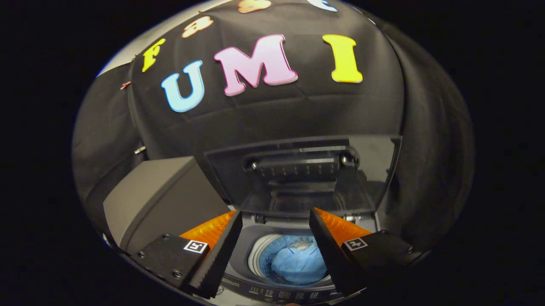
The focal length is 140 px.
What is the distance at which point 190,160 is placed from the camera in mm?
278

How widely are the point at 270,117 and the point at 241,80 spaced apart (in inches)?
10.02

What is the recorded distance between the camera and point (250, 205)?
13.81 inches

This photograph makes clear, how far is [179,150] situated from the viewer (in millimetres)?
819

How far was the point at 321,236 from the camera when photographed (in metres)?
0.10

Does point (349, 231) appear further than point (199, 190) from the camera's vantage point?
No

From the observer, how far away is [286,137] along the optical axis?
26.66 inches

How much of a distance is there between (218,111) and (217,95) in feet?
0.34

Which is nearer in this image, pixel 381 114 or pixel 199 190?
pixel 199 190

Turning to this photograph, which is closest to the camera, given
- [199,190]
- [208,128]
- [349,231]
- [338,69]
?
[349,231]

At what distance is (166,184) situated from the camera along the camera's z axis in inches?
8.03

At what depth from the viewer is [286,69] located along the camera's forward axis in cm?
48.1

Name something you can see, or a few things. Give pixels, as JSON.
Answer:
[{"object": "grey box", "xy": [157, 197]}, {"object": "top-loading washing machine", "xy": [255, 238]}, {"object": "blue clothing", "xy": [298, 263]}, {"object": "transparent lid", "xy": [302, 174]}]

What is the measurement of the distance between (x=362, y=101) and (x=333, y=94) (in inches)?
5.92

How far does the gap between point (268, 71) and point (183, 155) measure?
82.4 centimetres

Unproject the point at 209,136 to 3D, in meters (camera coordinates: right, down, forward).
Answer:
(-0.378, -0.146, 0.730)

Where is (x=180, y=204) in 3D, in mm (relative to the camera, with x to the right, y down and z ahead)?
(-202, 111, 232)

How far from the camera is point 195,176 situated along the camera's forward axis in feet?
0.94
